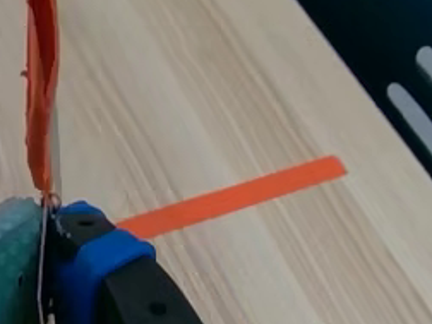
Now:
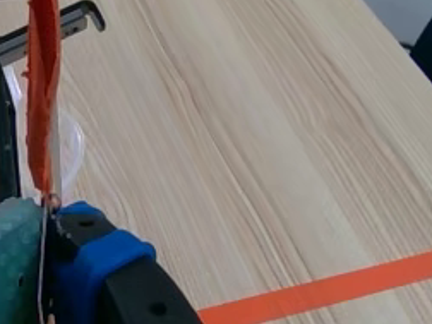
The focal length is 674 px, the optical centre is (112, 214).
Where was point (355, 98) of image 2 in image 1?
[224, 20]
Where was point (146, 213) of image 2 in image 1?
[16, 143]
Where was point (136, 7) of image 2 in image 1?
out of view
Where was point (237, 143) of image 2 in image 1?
[107, 69]
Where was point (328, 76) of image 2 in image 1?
out of view
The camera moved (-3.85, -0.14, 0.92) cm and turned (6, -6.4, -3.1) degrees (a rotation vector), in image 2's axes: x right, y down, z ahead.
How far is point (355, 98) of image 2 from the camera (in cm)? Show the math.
In image 1: (224, 20)
Lens distortion: small
Corrected for the turn = (224, 20) rotated by (-6, 6.4, 3.1) degrees = (308, 99)
Parallax in x = 308 − 355 = -47 px
Pixels from centre = 308 − 112 = 196 px
Depth = (focal length × move right − pixels from centre × move ahead) / parallax = (674 × (-3.85) − 196 × 0.92) / (-47) = (-2594.9 − 180.32) / (-47) = -2775.22 / (-47) = 59.0 cm
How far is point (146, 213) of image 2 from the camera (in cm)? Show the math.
In image 1: (16, 143)
Lens distortion: small
Corrected for the turn = (16, 143) rotated by (-6, 6.4, 3.1) degrees = (94, 211)
Parallax in x = 94 − 146 = -52 px
Pixels from centre = 94 − 112 = -18 px
Depth = (focal length × move right − pixels from centre × move ahead) / parallax = (674 × (-3.85) − (-18) × 0.92) / (-52) = (-2594.9 − (-16.56)) / (-52) = -2578.34 / (-52) = 49.6 cm
